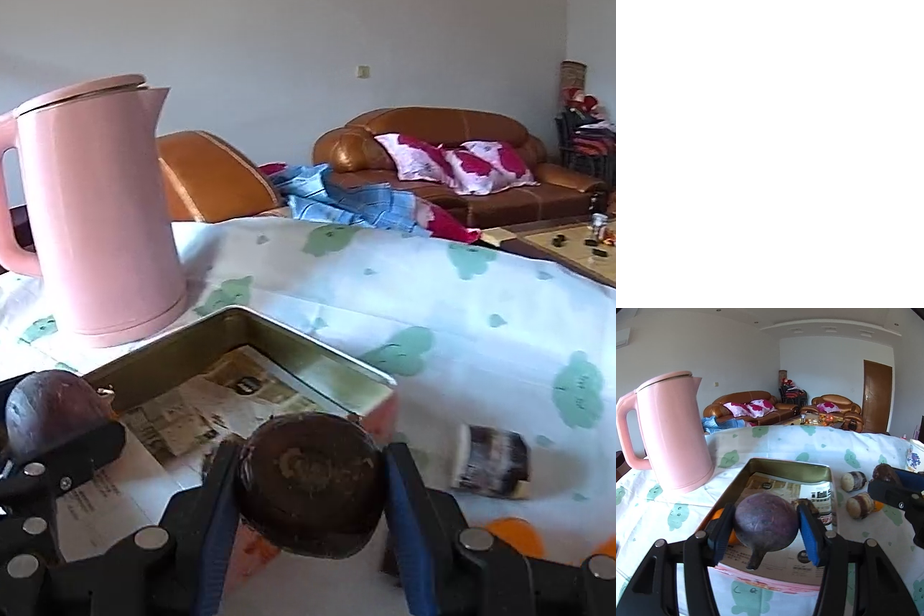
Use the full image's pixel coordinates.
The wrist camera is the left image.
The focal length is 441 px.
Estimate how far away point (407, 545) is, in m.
0.09
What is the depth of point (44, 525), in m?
0.10
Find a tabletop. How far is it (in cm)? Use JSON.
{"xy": [521, 334], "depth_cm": 32.2}
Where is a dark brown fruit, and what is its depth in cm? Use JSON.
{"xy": [312, 482], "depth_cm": 10.3}
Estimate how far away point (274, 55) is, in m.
2.23
